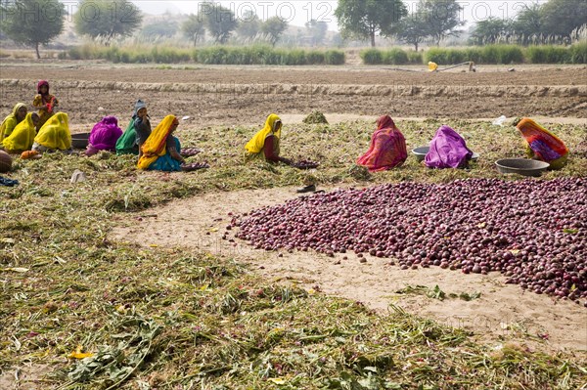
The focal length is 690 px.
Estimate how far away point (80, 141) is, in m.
12.609
